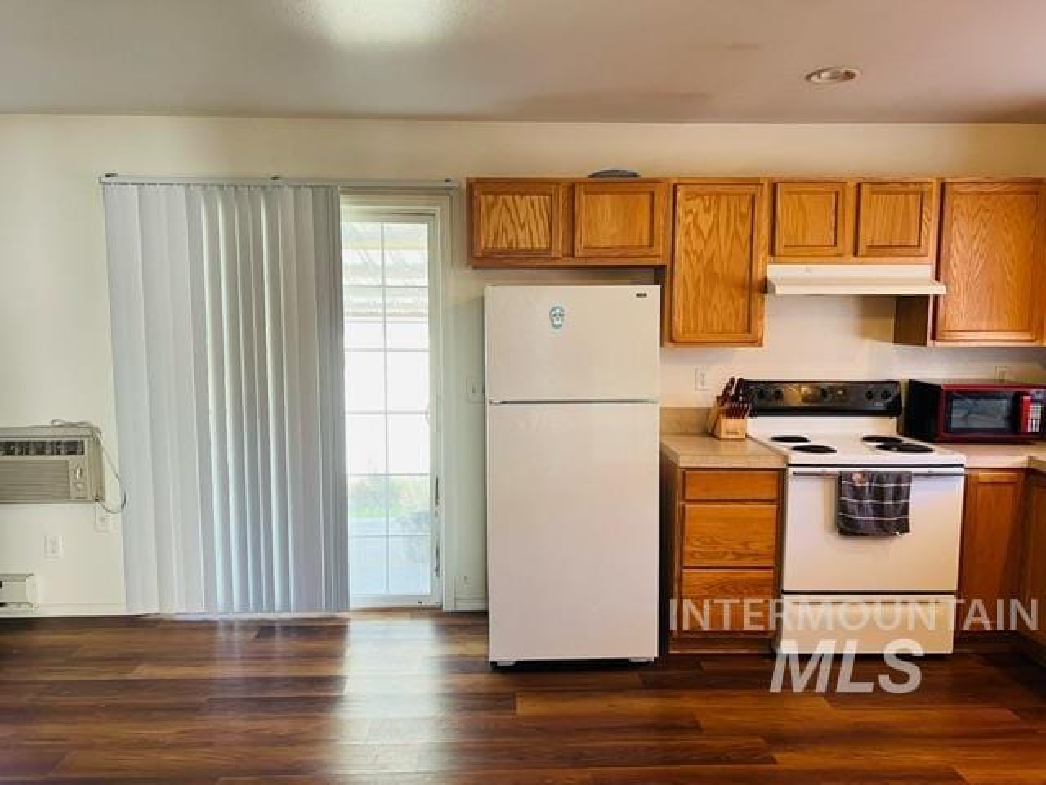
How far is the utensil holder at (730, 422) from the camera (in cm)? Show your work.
Endpoints: (709, 422), (747, 422)
Real span ≈ 17.9 cm
Span in pixels = 747 - 709 = 38 px
Focal length ≈ 680 px
Distance = focal length × real span / span in pixels = 680 × 17.9 / 38 = 320.3 cm
